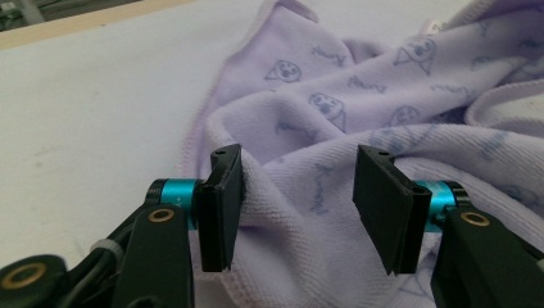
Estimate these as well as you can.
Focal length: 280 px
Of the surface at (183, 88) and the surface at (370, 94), the surface at (370, 94) is higher.
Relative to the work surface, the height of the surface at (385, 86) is 1 inch.
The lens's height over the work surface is 5 inches.
